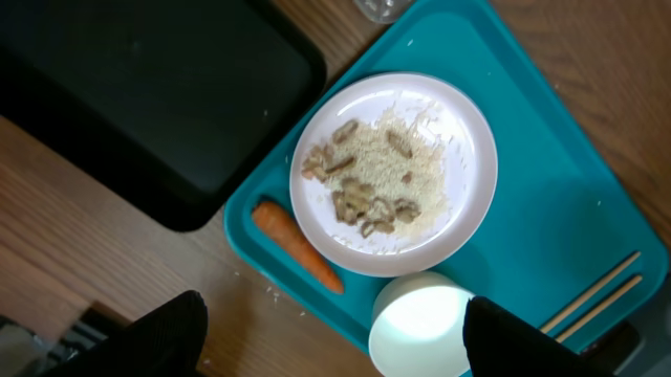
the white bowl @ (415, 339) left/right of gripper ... right
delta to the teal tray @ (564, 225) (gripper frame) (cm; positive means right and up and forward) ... 23.9, -11.8, 23.1
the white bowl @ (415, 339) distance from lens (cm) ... 37.0
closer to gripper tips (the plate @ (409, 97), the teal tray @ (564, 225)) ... plate
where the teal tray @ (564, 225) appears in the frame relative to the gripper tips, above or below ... above
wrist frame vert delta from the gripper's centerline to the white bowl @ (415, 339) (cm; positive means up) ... -23.9
